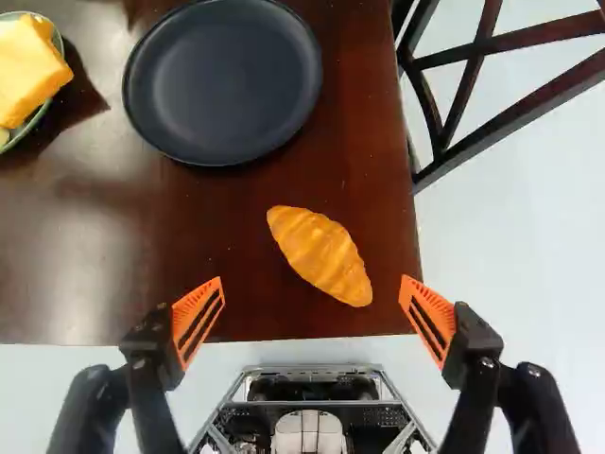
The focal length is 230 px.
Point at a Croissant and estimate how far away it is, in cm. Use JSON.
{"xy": [318, 246], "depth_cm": 22.0}
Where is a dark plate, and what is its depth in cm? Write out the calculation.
Position in the image: (223, 78)
Edges: (123, 82), (320, 82)
Apparent size = 320 - 123 = 197 px
Physical size ≈ 25.7 cm
Distance from the camera = focal length * physical size / apparent size = 230 * 25.7 / 197 = 30.0 cm
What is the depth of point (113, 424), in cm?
9.9
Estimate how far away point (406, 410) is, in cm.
61.4
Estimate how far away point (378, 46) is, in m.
0.304
